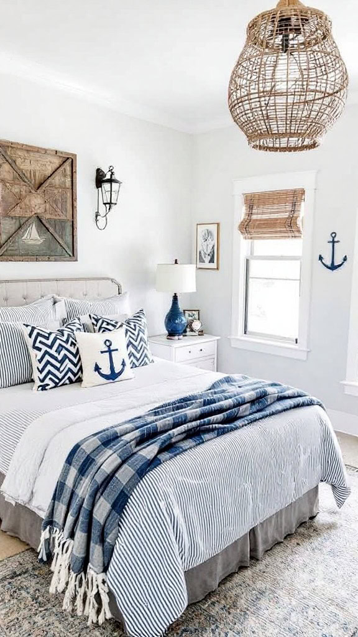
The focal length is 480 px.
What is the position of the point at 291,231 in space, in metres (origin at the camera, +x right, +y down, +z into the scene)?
(0.98, -0.76, 4.22)

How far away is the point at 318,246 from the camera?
407cm

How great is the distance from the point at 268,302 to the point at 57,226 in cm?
204

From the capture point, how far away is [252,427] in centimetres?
236

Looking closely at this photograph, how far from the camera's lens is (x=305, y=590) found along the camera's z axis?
2158 mm

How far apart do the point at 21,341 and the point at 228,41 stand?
2.25m

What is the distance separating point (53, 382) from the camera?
2877 mm

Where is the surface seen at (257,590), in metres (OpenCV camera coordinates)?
(0.35, 1.21, 2.15)

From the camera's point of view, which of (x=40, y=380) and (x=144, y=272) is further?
(x=144, y=272)

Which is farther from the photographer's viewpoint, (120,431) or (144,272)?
(144,272)

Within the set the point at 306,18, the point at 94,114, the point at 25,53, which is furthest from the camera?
the point at 94,114

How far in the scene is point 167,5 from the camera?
257 centimetres

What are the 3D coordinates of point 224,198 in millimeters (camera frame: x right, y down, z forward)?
(447, -1171, 4738)

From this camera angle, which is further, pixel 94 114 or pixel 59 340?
pixel 94 114

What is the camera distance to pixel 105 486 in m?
1.91

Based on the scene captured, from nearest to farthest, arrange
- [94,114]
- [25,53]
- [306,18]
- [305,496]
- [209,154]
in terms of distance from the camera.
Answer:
1. [306,18]
2. [305,496]
3. [25,53]
4. [94,114]
5. [209,154]

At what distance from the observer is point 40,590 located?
2115 millimetres

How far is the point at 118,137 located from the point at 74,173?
63cm

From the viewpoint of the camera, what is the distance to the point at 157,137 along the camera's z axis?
15.1ft

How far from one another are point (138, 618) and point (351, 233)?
3.14 metres

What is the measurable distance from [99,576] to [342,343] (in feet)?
9.32

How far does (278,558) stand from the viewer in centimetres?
239

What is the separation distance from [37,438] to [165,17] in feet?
7.74
